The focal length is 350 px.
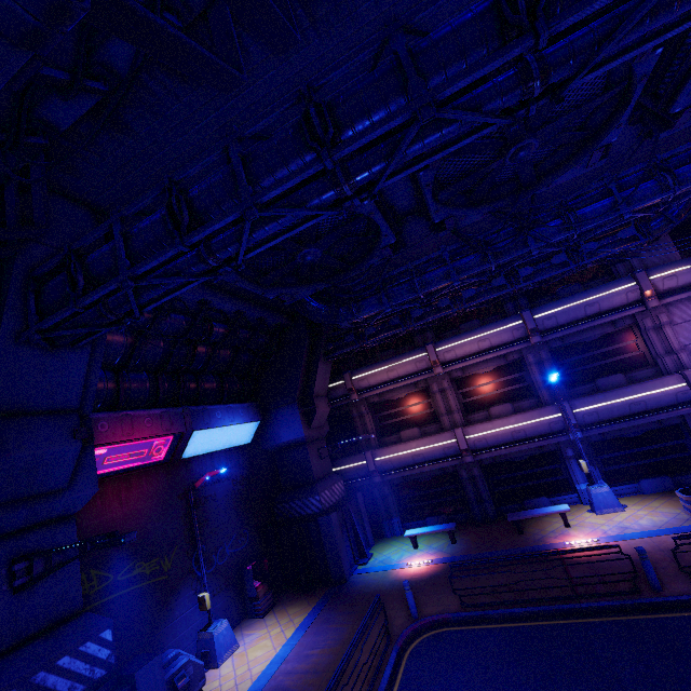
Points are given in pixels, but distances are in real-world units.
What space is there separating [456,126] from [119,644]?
50.1ft

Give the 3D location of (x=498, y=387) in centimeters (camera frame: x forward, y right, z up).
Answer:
(1834, 811, -221)

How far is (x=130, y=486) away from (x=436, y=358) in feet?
47.6

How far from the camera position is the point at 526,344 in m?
17.2

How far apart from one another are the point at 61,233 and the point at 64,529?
6.32m

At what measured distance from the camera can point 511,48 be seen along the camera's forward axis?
11.7 ft

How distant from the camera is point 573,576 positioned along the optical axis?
10.9 meters

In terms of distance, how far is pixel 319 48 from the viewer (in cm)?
605

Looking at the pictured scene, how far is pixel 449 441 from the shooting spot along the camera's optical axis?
701 inches

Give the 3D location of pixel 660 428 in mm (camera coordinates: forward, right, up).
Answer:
(15562, 14176, -3720)

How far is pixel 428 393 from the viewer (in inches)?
776

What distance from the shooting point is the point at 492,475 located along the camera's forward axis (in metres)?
18.0

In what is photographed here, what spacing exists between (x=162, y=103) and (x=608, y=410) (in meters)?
19.0

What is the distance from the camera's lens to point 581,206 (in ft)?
36.1

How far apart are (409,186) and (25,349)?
10259 millimetres

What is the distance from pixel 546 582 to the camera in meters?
11.0

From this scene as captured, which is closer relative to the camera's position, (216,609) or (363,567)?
(216,609)

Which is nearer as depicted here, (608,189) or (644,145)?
(608,189)

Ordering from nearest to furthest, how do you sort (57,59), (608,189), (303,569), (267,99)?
(57,59) < (267,99) < (608,189) < (303,569)

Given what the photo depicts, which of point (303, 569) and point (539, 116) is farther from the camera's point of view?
point (303, 569)

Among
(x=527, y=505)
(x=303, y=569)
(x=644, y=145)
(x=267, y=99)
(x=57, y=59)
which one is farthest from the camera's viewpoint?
(x=527, y=505)

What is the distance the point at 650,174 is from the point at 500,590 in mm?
13752

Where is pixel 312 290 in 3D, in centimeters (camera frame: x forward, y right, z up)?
(1300, -124, 205)
